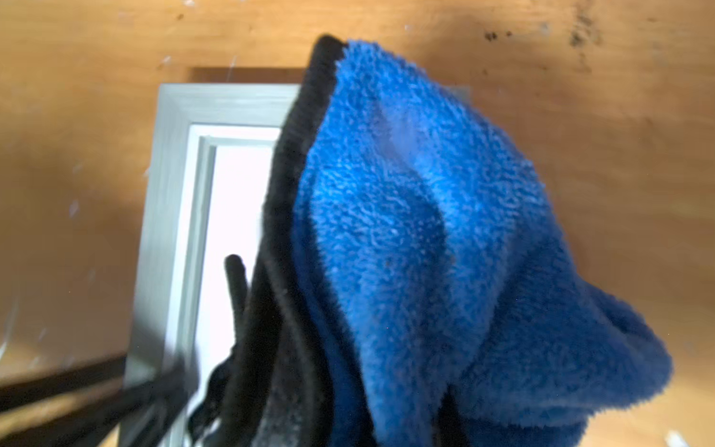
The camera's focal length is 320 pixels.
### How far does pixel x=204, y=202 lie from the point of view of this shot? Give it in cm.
16.3 centimeters.

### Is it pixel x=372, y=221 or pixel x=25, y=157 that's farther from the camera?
Pixel x=25, y=157.

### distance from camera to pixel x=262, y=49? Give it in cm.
16.8 centimeters.

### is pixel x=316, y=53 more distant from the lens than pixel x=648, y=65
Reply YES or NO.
NO.

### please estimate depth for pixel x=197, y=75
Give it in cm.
18.0 centimeters.

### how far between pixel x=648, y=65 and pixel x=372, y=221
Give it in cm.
13.6 centimeters.

